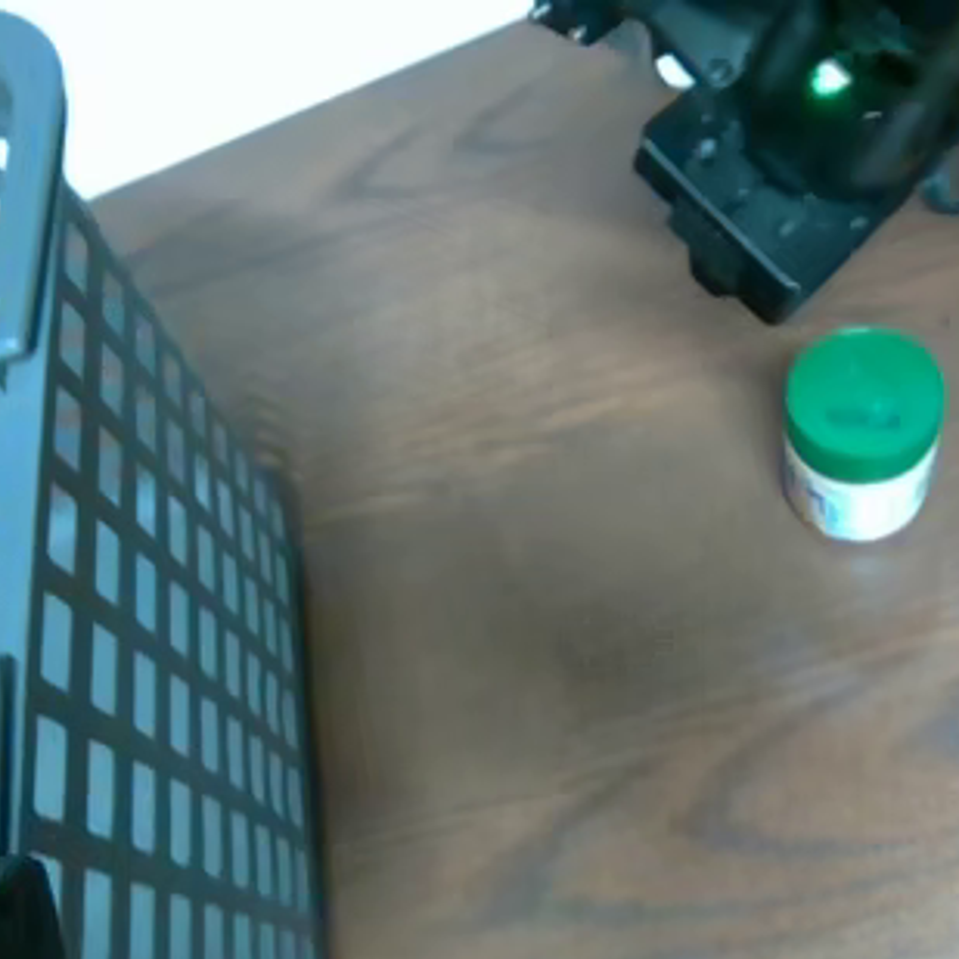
If you stood beside the camera facing the same way as the lens, which side is the small container at (867, 383) on, left or right? Answer: Right.
Which way should I slide the picture under the crop box to centre the grey basket at (26, 485), right or left? Answer: Right.
With 12 o'clock as straight ahead, which is closer to the direction of the small container at (867, 383) for a viewer at the camera looking where it looks: 9 o'clock or 3 o'clock? Answer: 3 o'clock.
